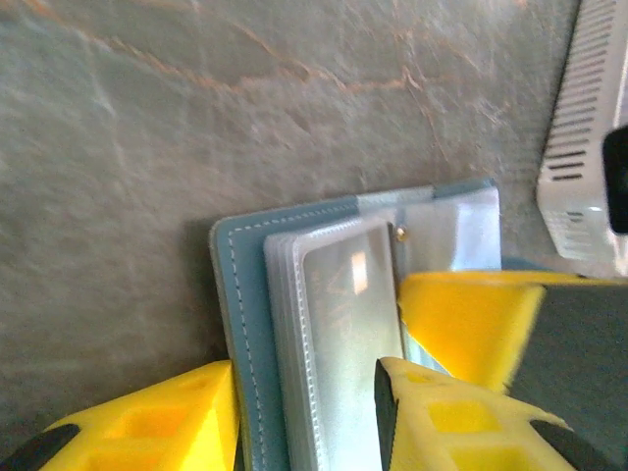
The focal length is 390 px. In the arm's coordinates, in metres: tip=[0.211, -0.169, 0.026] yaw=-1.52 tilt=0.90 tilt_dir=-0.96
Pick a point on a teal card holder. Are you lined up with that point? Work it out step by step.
Teal card holder: at (231, 294)
Where the gripper would land, going straight down: (314, 379)
Error right in the image ≈ -0.018 m
Error up in the image ≈ 0.023 m
Image right, in the arm's axes = (cos(yaw), sin(yaw)) = (cos(-1.52), sin(-1.52)) = (0.051, -0.999)
Image up, in the arm's axes = (-sin(yaw), cos(yaw)) = (0.999, 0.051)
Move = error right × image right + error up × image up = -0.018 × (0.051, -0.999) + 0.023 × (0.999, 0.051) = (0.022, 0.019) m
Goal = tip + move = (0.211, -0.169) + (0.022, 0.019) = (0.233, -0.150) m
Distance to move = √(0.022² + 0.019²) = 0.029 m
Lined up (within 0.02 m)? 0.029 ≥ 0.02, so no
